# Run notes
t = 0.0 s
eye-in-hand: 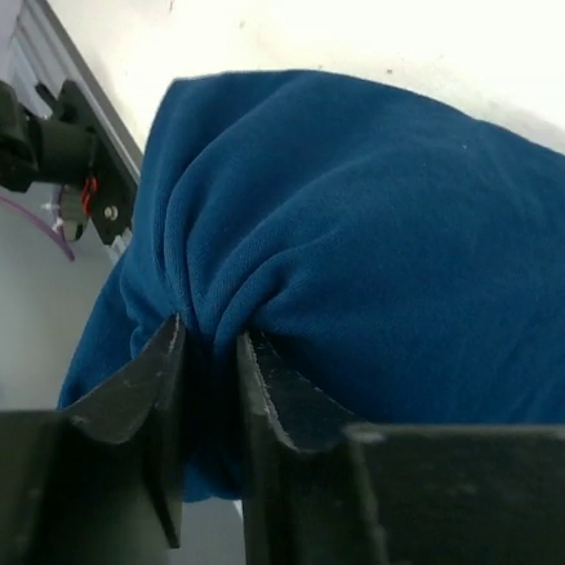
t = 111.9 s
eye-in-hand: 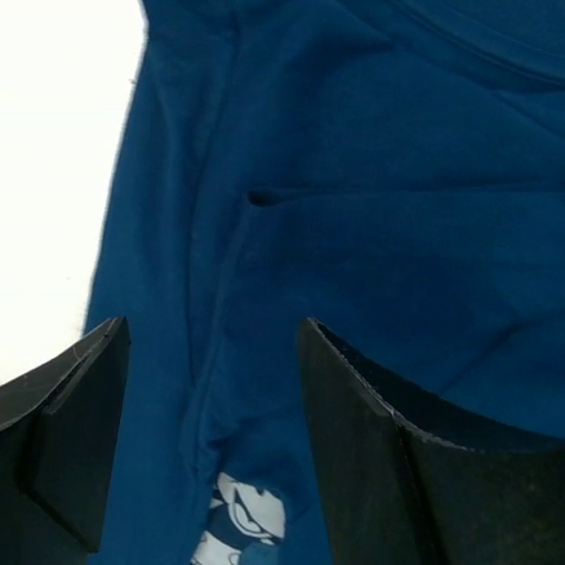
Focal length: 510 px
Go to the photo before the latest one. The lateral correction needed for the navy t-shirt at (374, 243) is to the right.
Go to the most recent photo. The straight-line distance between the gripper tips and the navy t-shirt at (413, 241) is 8.5 centimeters.
